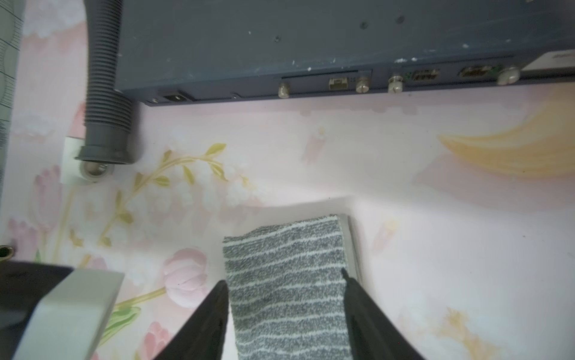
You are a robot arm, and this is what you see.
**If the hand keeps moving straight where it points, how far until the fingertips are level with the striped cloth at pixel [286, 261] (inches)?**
Measured along the approach axis, the fingertips are short of the striped cloth at pixel [286, 261] by 3.0 in.

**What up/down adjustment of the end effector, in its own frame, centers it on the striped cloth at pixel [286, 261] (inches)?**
The up/down offset of the striped cloth at pixel [286, 261] from the tool axis, in the end effector's frame, is 2.5 in down.

